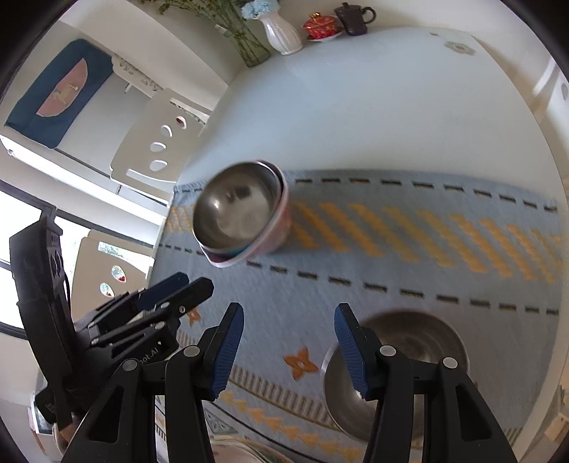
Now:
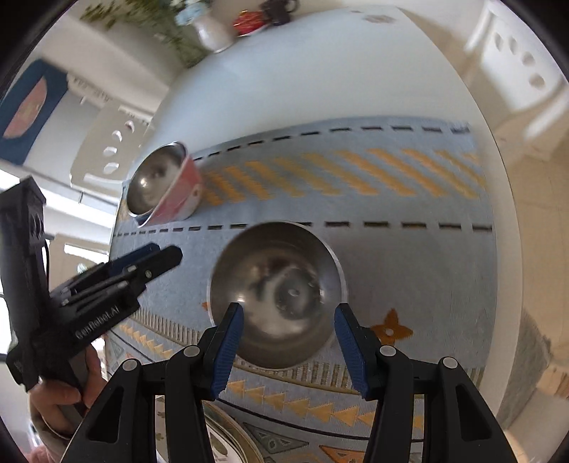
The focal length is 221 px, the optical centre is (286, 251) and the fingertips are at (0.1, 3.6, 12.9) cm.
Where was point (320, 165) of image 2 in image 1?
[436, 227]
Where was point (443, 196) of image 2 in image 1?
[532, 279]
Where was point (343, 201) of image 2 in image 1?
[455, 275]
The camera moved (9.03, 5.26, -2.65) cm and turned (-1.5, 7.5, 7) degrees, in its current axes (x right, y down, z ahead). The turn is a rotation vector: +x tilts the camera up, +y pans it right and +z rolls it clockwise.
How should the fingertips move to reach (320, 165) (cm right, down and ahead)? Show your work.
In image 1: (436, 227)
Lens distortion: too large to triangulate
Estimated depth ≈ 24.4 cm
Right of the camera ≈ 3.9 cm
Down from the camera ≈ -10.2 cm
From the fingertips = (right, down, depth) - fingertips = (3.9, -10.2, 24.4) - (0.1, 3.6, 12.9) = (3.8, -13.8, 11.5) cm
Would the fingertips close on that exact spot? no
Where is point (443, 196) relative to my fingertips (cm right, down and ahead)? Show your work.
In image 1: (532, 279)
Lens distortion: too large to triangulate
Estimated depth ≈ 18.2 cm
Right of the camera ≈ 16.4 cm
Down from the camera ≈ -5.8 cm
From the fingertips = (right, down, depth) - fingertips = (16.4, -5.8, 18.2) - (0.1, 3.6, 12.9) = (16.3, -9.4, 5.3) cm
Would the fingertips close on that exact spot? no
